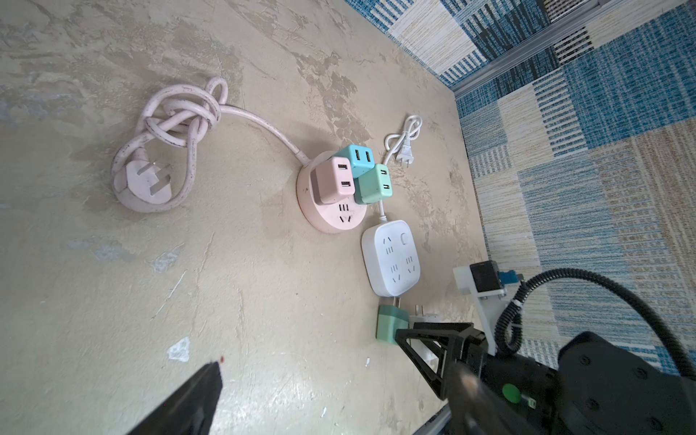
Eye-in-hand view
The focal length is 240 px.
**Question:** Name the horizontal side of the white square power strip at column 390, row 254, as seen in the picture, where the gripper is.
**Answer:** left

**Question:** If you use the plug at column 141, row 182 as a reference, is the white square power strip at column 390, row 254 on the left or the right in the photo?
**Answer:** right

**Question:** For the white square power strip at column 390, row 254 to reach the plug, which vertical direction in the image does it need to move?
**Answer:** up

